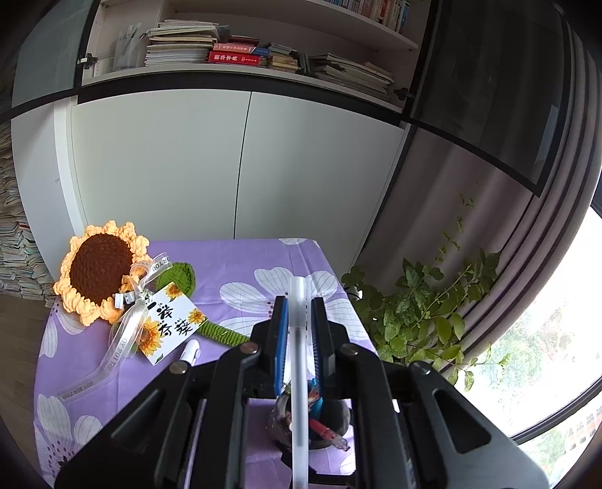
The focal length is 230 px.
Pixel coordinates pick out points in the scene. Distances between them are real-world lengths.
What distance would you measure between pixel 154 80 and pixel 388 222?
3.081ft

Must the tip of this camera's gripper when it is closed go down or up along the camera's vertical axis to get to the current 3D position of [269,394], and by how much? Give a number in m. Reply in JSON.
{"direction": "down", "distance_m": 0.017}

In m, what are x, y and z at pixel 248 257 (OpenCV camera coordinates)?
(-0.110, 0.024, 0.462)

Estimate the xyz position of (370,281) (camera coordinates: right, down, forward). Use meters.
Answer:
(0.309, 0.161, 1.006)

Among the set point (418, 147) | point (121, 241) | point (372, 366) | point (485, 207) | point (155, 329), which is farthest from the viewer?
point (418, 147)

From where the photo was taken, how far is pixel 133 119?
396mm

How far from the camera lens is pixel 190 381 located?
0.200 ft

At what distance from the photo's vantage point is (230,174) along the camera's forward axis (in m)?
0.60

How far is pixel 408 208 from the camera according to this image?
0.79m

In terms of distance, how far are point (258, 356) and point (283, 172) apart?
0.63 m

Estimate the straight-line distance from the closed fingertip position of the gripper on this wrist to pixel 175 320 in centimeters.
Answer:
24.3

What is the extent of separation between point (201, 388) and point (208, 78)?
24.30 inches

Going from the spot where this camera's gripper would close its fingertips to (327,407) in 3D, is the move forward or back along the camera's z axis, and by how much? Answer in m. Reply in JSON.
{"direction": "forward", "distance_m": 0.055}

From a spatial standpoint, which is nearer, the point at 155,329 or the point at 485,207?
the point at 155,329

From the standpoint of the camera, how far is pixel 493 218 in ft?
1.60

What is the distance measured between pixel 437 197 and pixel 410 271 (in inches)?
12.56

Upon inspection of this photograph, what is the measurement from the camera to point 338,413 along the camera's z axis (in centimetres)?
17.6

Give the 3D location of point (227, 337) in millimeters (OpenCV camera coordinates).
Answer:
(-104, 127, 292)

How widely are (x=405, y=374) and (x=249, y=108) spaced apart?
0.61 m

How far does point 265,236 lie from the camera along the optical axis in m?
0.79

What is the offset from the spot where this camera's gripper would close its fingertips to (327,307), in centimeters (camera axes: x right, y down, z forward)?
(4.6, 7.7, 27.7)

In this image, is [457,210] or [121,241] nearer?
[121,241]

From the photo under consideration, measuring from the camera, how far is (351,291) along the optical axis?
2.382ft

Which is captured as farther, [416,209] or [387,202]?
[387,202]

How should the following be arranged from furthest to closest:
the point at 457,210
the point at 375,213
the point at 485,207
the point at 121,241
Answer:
the point at 375,213, the point at 457,210, the point at 485,207, the point at 121,241

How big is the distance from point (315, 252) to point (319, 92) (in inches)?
17.46

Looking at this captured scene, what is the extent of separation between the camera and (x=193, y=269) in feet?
1.30
